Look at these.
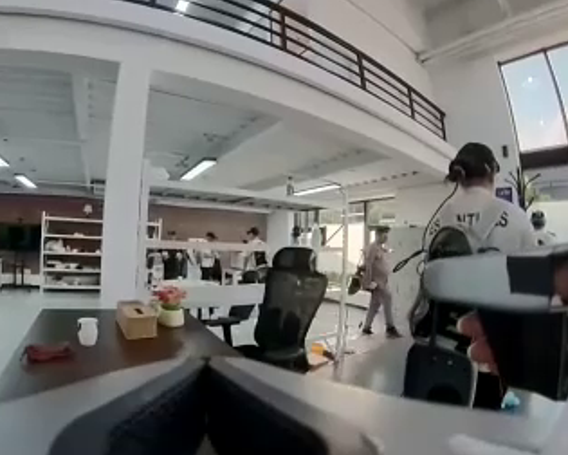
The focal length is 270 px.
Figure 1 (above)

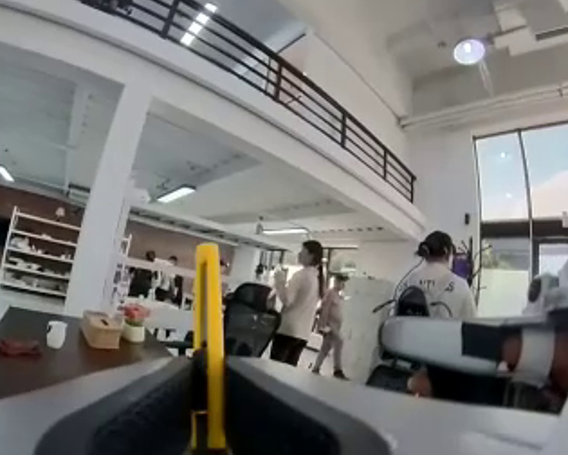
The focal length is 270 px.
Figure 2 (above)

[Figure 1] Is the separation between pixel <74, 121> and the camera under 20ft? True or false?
True
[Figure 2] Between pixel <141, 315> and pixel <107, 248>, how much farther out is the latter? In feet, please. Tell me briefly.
It's 0.9ft deeper.
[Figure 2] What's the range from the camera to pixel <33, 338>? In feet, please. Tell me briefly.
Maybe 2.3ft.
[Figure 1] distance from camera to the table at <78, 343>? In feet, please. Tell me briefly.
Roughly 2.4ft.
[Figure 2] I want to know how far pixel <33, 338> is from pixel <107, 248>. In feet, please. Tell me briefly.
I get 2.5ft.
